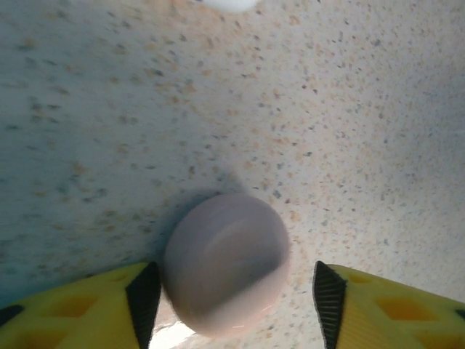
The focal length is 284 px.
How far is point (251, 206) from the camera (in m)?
0.10
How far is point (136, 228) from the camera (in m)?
0.09
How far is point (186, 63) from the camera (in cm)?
9.9
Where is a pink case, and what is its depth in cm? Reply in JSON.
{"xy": [225, 262], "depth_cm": 9.1}
